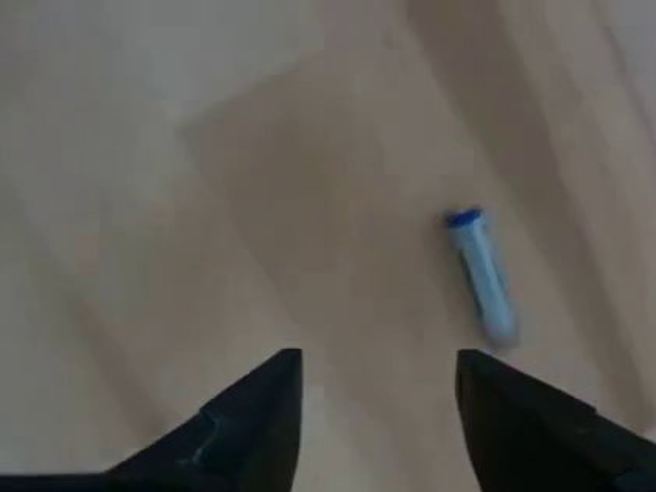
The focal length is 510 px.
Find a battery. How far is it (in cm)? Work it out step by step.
Position in the image: (483, 276)
Opposite edges: (463, 209), (504, 348)
Span in the image = √((504 − 463)² + (348 − 209)²) = 145 px
Actual span ≈ 4.6 cm
Distance from the camera = focal length × actual span / span in the image = 510 × 4.6 / 145 = 16.2 cm
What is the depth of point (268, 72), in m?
0.136
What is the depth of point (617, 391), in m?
0.164
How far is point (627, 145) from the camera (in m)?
0.148
